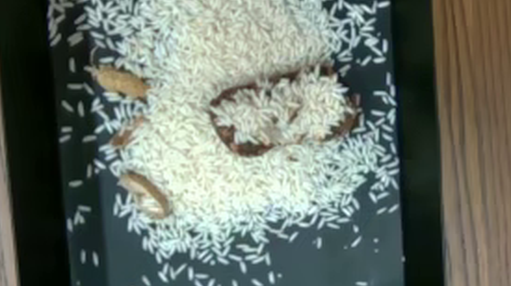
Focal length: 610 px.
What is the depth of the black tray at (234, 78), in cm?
29.7
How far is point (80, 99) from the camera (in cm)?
28.9
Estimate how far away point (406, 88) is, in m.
0.309
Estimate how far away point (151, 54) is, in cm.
29.1
